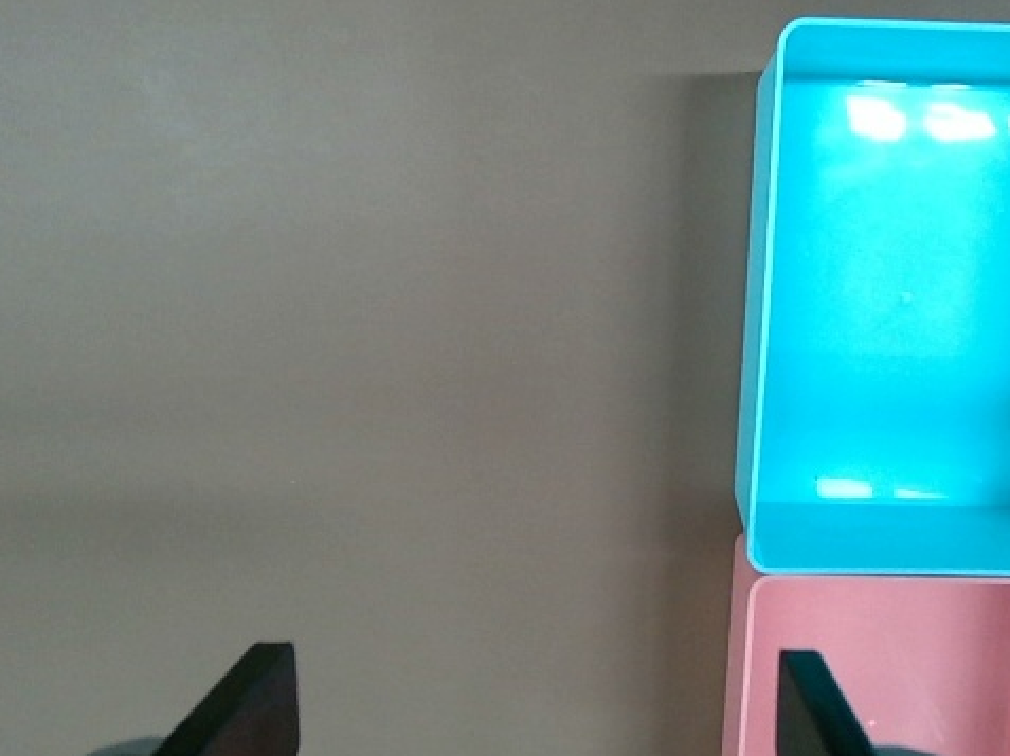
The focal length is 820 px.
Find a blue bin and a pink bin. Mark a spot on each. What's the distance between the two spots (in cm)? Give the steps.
Blue bin: at (970, 189), depth ≈ 55.7 cm
Pink bin: at (996, 676), depth ≈ 61.4 cm
Offset across the image ≈ 35.8 cm
Depth offset = 61.4 - 55.7 = 5.7 cm
Total distance = sqrt(offset across the image^2 + depth offset^2) = sqrt(35.8^2 + 5.7^2) = 36.3 cm
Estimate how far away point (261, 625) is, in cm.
60.6
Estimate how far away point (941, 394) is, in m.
0.58
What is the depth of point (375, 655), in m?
0.61
